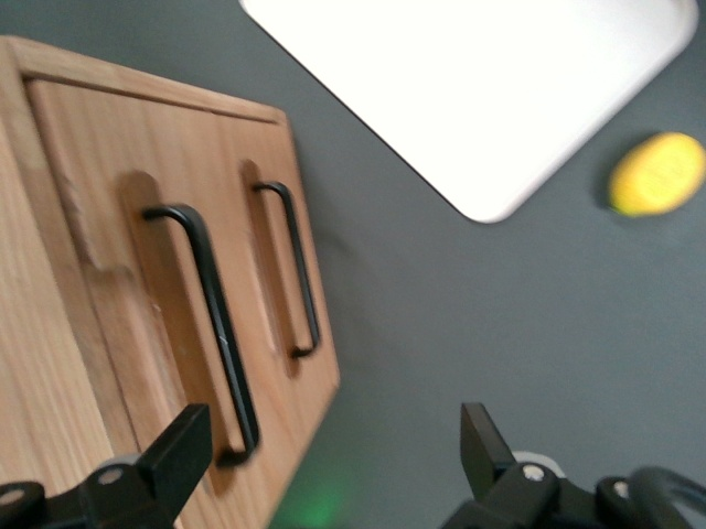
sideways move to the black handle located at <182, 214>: 9.4 cm left
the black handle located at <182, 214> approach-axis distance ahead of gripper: 10.2 cm
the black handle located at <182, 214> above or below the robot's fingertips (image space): above
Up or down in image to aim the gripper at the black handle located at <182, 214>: up
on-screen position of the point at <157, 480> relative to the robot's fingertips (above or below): below
